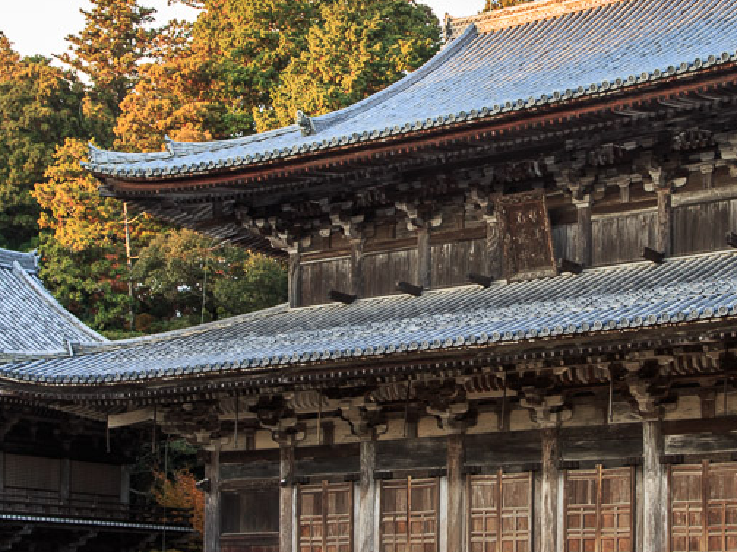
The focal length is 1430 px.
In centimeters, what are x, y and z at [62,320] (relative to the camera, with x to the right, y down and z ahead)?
(-793, 114, 3825)

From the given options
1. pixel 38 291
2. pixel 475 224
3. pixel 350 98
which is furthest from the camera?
pixel 350 98

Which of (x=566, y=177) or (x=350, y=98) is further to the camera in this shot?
(x=350, y=98)

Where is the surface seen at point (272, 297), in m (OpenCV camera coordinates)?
(-2.75, 0.60, 41.96)

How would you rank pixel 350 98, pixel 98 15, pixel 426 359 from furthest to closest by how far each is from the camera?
1. pixel 98 15
2. pixel 350 98
3. pixel 426 359

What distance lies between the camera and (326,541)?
2492 cm

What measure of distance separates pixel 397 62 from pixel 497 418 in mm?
29799

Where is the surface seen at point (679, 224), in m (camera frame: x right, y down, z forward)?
(4.96, -0.82, 22.59)

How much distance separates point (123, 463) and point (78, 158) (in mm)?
18467

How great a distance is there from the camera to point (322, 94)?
48.6 m

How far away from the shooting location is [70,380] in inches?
1005

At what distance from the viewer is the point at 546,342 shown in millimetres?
20001

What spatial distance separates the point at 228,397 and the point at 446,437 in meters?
4.37

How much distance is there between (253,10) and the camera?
6016cm

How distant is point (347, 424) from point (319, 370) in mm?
2513

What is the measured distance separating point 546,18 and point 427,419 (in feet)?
37.0

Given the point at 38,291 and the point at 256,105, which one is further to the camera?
the point at 256,105

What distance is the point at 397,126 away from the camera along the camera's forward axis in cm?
2367

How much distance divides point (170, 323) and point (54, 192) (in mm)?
8909

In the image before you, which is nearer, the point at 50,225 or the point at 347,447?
the point at 347,447

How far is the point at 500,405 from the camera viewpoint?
22907 mm

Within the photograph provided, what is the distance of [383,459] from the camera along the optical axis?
960 inches

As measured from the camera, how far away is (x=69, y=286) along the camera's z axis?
47425 mm
